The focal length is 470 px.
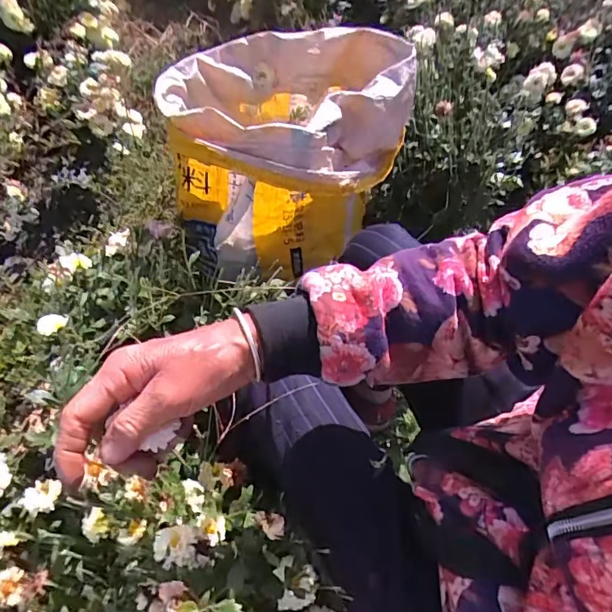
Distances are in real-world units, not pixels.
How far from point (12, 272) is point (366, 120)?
91.7cm

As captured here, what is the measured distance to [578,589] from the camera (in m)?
0.229

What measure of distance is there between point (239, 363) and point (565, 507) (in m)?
0.210

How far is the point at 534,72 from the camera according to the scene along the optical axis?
3.602 ft

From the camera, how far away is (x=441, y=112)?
81.3cm

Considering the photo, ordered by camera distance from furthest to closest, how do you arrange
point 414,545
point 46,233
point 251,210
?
point 46,233 → point 251,210 → point 414,545

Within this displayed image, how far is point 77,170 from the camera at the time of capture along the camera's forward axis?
1311mm

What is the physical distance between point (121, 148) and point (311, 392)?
103.9 cm

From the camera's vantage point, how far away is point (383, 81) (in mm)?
676

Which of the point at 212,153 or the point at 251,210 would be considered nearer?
the point at 212,153

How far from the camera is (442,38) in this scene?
0.933m

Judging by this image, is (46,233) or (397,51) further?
(46,233)

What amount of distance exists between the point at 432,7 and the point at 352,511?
1331 mm

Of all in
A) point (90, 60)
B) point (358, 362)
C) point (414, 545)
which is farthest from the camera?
point (90, 60)

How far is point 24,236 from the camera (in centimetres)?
116.1

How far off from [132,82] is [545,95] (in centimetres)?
129.0

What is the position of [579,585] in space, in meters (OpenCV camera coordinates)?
(0.132, 0.135, 0.228)

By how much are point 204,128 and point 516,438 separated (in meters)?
0.550

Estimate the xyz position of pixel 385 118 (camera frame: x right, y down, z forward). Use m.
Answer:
(0.122, -0.288, 0.729)

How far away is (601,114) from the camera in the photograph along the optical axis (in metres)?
1.118

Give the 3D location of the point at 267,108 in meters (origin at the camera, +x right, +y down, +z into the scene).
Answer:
(-0.071, -0.369, 0.883)

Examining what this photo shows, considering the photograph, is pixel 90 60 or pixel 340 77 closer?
pixel 340 77

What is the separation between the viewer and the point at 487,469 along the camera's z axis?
15.45 inches
